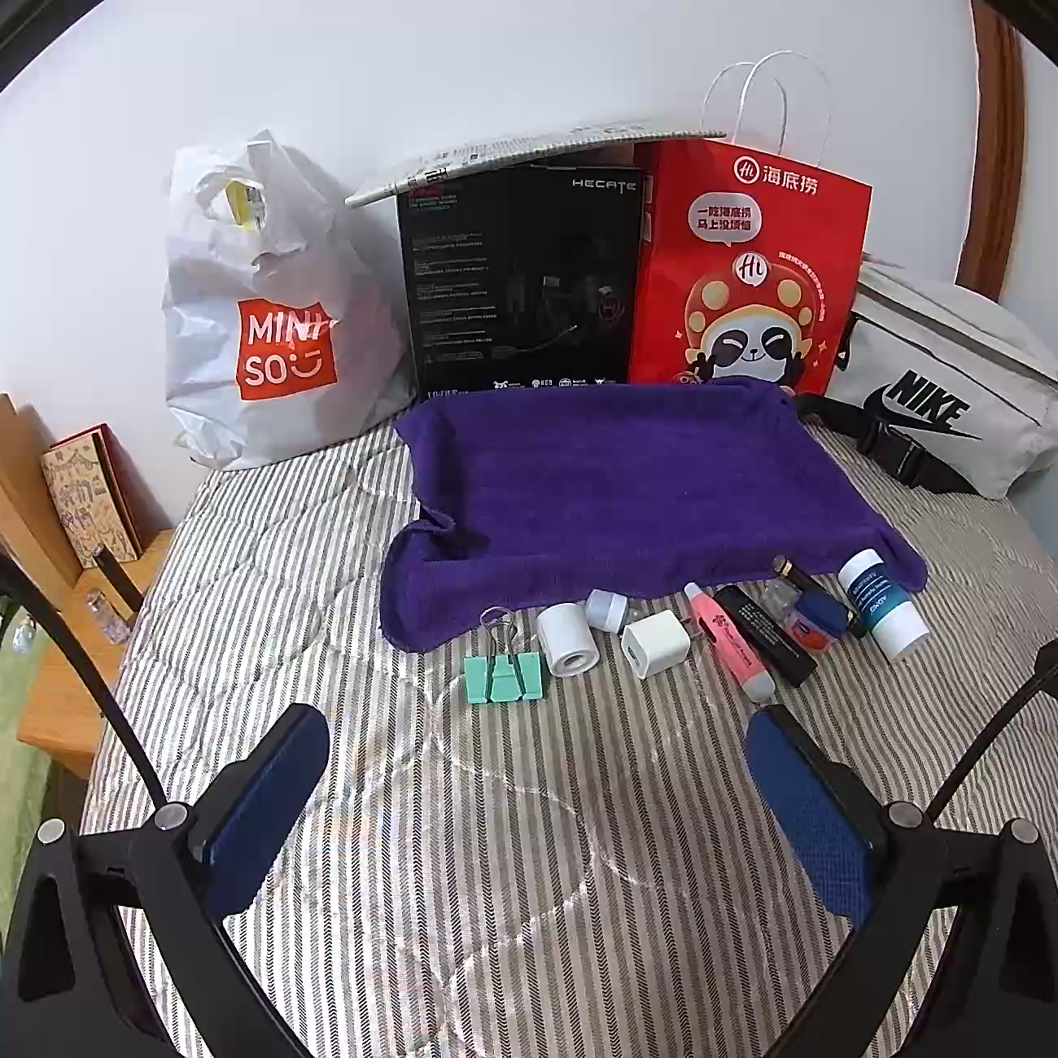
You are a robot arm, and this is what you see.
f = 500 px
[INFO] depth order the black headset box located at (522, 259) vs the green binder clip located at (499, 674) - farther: the black headset box
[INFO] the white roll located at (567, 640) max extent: 1.6 in
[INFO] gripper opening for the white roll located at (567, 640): 1.1 in
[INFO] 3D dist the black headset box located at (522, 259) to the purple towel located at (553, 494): 8.3 in
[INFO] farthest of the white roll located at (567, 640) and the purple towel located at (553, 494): the purple towel
